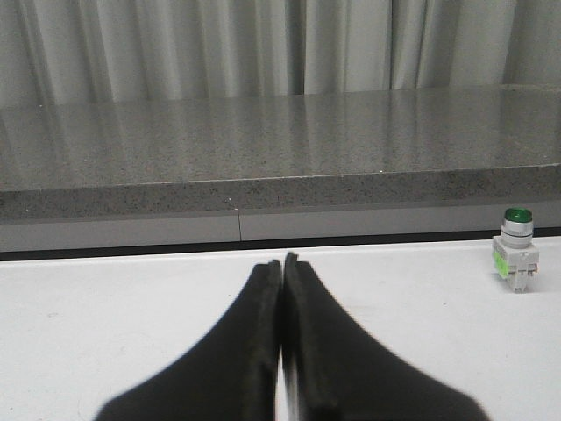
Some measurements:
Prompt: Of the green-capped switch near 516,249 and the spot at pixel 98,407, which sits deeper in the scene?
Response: The green-capped switch near 516,249.

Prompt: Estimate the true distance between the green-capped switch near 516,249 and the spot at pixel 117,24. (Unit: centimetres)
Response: 97.9 cm.

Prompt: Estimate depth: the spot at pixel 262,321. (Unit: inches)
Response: 3.4 in.

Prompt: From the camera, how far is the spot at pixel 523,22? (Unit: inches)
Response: 42.3 in.

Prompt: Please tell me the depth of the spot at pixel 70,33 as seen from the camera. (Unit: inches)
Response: 41.2 in.

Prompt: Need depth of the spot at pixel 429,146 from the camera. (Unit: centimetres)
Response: 59.5 cm.

